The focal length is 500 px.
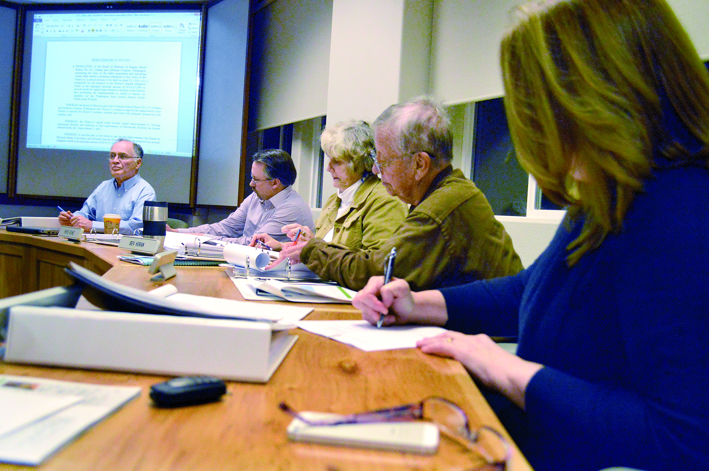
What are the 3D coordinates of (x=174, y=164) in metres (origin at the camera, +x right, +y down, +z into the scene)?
(-1.68, -0.66, 4.66)

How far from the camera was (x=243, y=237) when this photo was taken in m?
3.18

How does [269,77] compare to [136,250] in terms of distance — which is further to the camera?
[269,77]

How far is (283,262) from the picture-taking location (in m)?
1.63

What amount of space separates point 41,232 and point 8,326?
279cm

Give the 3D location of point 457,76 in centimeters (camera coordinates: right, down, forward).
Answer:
(62, -96, 300)

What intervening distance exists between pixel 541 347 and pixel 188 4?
15.8 feet

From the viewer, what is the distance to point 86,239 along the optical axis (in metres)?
2.72

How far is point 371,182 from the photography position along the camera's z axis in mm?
2357

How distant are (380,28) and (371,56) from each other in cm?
18

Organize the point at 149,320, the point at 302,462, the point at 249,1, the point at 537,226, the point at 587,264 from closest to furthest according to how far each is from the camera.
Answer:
1. the point at 302,462
2. the point at 149,320
3. the point at 587,264
4. the point at 537,226
5. the point at 249,1

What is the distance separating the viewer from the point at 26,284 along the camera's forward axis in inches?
118

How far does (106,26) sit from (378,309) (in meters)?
4.90

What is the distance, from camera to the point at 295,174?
3615mm

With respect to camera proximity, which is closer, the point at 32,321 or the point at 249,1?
the point at 32,321

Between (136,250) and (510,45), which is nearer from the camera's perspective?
(510,45)

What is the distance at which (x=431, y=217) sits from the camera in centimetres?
134

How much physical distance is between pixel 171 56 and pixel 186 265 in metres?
3.44

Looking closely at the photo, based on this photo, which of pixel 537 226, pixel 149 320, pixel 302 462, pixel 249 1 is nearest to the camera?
pixel 302 462

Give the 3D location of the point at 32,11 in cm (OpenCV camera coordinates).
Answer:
(-308, -214, 479)

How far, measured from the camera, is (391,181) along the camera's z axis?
168 cm

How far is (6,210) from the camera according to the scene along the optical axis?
192 inches

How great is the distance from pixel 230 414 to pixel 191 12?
4.84m
